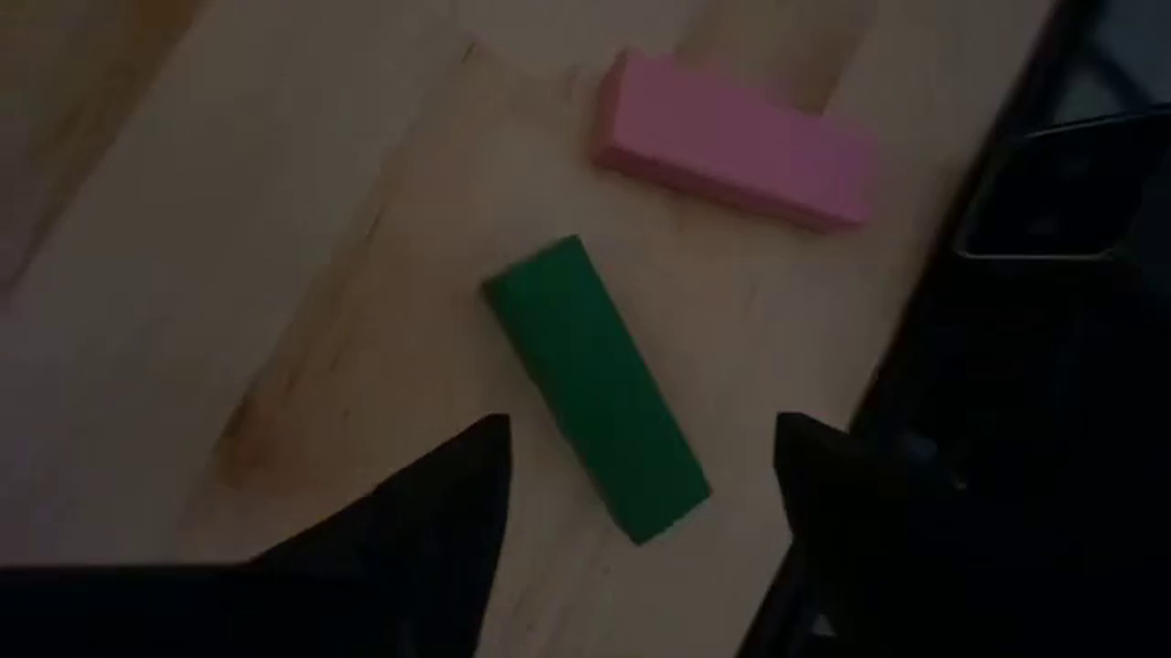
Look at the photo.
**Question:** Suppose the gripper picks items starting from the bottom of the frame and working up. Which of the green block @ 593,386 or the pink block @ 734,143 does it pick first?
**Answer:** the green block

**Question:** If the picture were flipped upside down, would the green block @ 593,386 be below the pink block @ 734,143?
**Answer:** no

